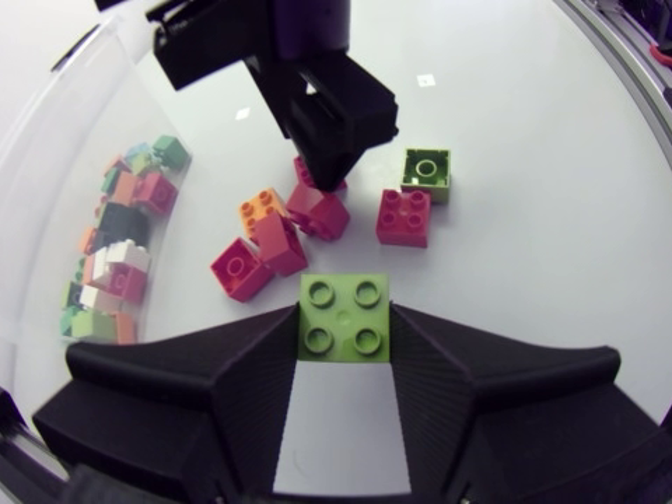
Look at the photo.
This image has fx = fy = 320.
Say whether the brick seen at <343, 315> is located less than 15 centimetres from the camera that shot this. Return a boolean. True
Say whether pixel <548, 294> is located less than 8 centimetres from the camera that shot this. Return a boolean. False
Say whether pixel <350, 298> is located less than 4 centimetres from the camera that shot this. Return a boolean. False
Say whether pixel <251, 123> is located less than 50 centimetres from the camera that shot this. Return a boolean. True
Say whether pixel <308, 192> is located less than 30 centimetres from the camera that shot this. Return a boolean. True
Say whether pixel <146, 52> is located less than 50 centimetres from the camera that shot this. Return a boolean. False
